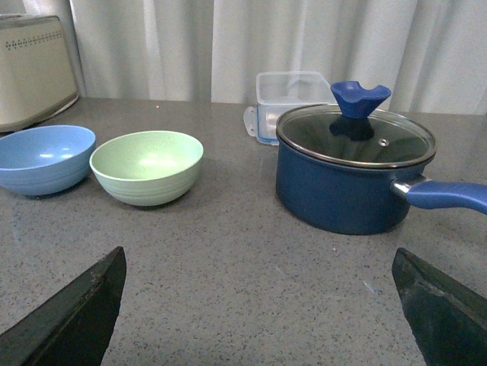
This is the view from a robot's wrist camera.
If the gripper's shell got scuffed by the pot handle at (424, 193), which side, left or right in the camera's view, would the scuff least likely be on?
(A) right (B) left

(B) left

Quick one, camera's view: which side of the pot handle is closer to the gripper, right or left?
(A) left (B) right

(A) left

